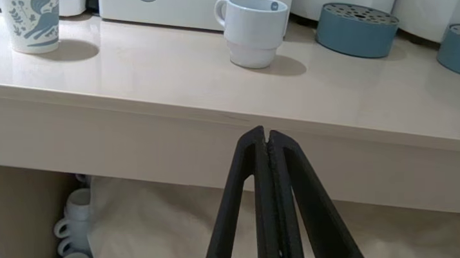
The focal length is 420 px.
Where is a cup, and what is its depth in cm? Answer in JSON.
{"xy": [251, 19], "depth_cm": 48.9}
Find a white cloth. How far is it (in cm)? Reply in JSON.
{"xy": [151, 230], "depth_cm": 72.0}
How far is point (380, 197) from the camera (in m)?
0.495
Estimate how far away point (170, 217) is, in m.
0.731
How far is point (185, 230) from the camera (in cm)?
72.7
